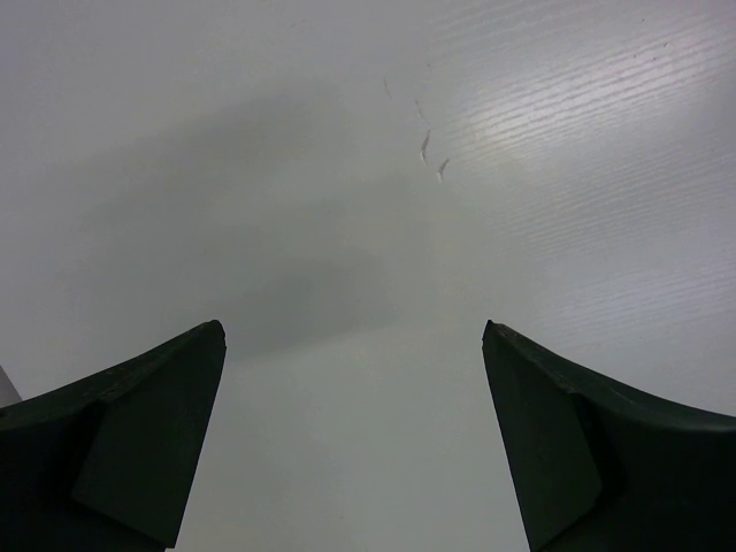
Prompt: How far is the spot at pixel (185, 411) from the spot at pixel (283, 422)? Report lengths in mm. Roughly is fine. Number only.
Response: 225

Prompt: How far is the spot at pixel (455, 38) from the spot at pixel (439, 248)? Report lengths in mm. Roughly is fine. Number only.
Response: 121

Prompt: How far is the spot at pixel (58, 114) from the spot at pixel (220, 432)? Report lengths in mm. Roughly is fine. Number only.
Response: 241

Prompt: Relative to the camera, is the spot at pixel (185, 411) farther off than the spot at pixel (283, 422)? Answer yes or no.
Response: no

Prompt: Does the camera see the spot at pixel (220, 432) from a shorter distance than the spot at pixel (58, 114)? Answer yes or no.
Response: no

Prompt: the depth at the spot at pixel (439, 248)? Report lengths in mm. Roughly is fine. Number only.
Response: 286

